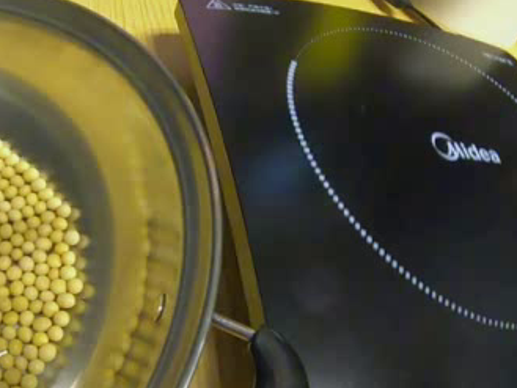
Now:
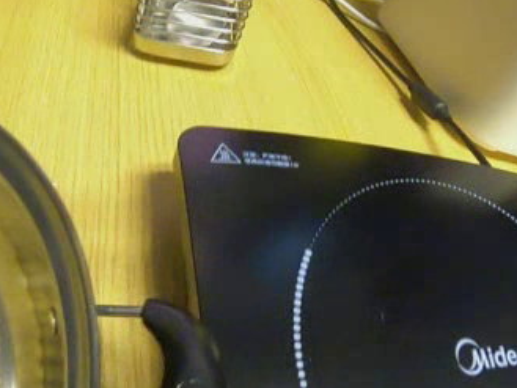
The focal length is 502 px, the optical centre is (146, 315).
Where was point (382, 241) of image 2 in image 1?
[354, 63]
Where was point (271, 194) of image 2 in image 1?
[257, 34]
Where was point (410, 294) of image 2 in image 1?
[383, 99]
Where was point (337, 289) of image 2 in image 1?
[320, 90]
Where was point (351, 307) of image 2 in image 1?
[333, 101]
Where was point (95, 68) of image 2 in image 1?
out of view
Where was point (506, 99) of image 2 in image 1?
out of view
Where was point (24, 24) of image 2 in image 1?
out of view
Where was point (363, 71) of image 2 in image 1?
out of view
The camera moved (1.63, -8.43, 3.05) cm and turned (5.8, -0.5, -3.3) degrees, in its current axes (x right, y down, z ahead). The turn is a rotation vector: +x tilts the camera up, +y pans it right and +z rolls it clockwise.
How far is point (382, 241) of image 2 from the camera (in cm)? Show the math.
Same point in image 1: (354, 63)
Lens distortion: too large to triangulate
Depth by eye ≈ 20.0 cm
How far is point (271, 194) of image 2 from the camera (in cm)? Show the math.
Same point in image 1: (257, 34)
Lens distortion: too large to triangulate
Depth by eye ≈ 20.4 cm
